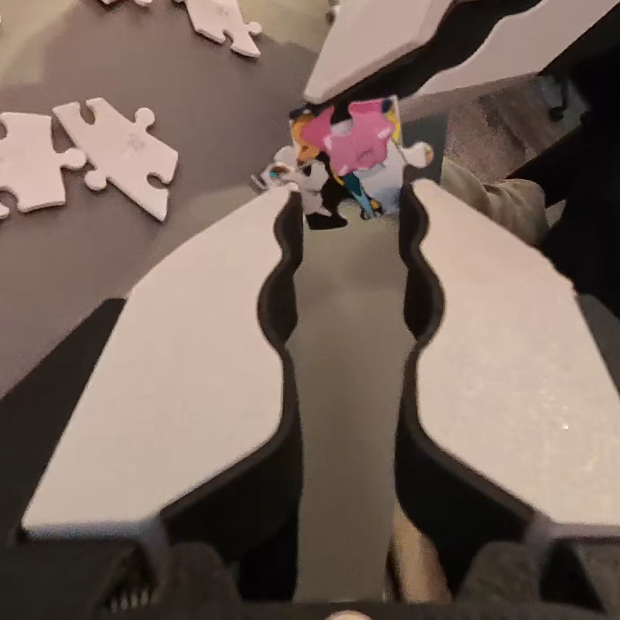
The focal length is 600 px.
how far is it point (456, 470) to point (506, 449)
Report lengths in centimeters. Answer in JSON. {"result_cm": 0.7}
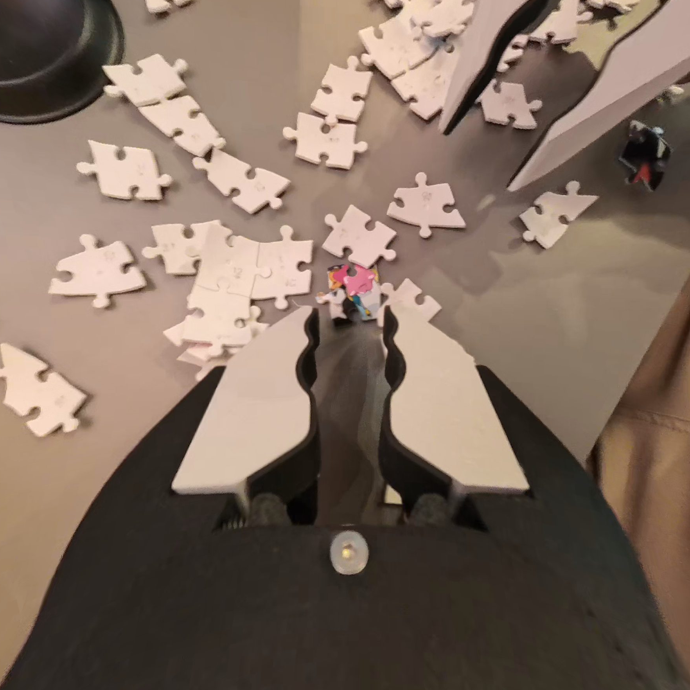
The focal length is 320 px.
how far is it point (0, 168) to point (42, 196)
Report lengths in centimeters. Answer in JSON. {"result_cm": 2.4}
